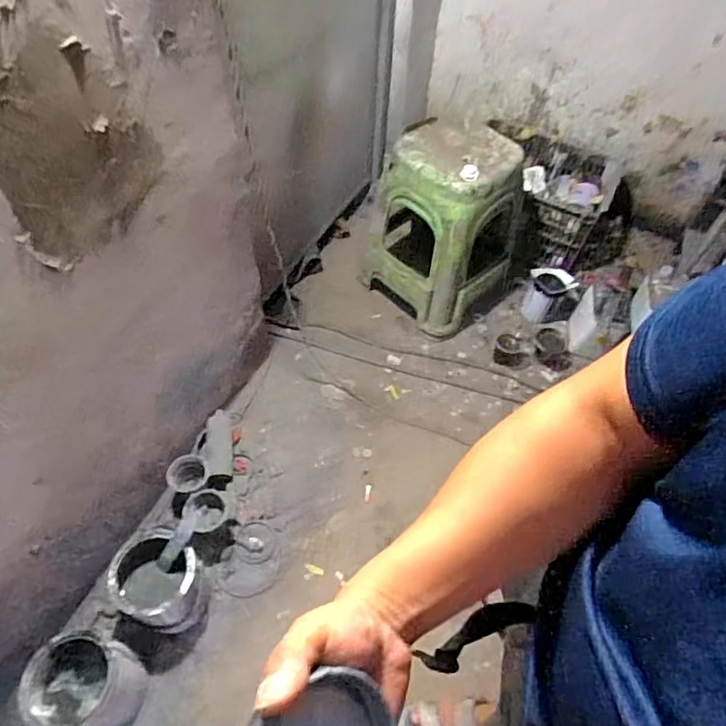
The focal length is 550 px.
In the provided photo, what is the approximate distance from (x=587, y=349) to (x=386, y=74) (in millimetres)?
1304

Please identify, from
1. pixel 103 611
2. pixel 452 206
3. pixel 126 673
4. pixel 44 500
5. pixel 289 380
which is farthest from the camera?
pixel 289 380

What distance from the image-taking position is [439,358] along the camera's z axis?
1741 millimetres

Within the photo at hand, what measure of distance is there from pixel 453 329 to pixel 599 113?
3.221 feet

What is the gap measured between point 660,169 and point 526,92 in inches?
22.36

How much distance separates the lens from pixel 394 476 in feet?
4.914

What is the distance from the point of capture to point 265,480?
144.5cm

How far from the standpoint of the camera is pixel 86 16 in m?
0.666

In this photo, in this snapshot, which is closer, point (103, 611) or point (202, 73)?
point (202, 73)

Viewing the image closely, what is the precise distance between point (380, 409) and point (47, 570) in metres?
0.898

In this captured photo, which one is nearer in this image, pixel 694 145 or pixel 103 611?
pixel 103 611

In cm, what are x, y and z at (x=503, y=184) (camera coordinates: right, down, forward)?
(38.1, -48.3, 149.2)

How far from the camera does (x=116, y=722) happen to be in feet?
3.530

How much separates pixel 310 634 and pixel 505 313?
67.84 inches

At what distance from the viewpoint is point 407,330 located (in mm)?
1768

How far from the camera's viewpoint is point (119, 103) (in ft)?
2.541

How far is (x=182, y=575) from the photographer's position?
1.169 metres

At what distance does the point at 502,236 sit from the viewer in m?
1.637

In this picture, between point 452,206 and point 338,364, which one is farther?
point 338,364

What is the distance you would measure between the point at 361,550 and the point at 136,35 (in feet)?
3.786

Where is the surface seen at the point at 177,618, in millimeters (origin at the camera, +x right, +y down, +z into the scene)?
(-385, 529, 1142)

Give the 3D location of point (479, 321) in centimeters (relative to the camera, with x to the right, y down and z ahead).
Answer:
(38.7, -13.7, 183.9)

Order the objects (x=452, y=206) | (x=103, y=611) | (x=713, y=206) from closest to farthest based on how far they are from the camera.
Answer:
(x=103, y=611), (x=452, y=206), (x=713, y=206)
